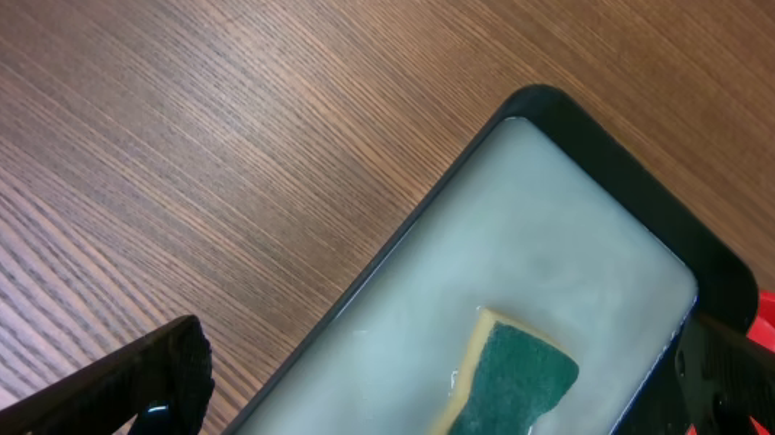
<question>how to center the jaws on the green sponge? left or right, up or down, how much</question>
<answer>Needs 0.038 m right and 0.125 m down to point at the green sponge.</answer>
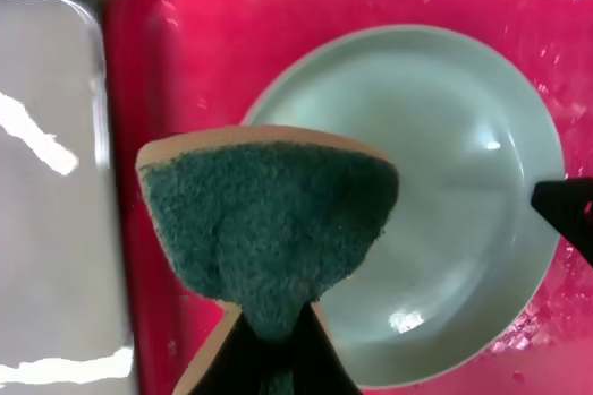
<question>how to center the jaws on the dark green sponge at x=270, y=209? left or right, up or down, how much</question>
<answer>Needs 0.001 m left and 0.032 m up to point at the dark green sponge.</answer>
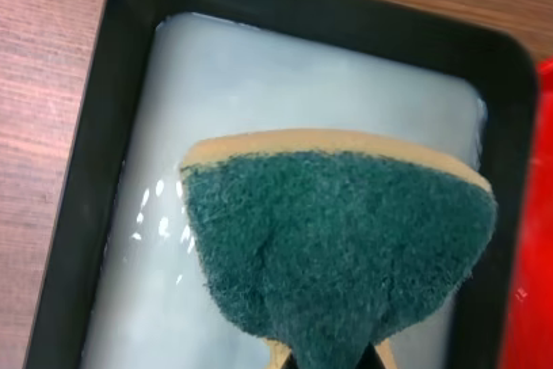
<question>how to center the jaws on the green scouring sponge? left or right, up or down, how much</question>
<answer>Needs 0.002 m right and 0.039 m up to point at the green scouring sponge.</answer>
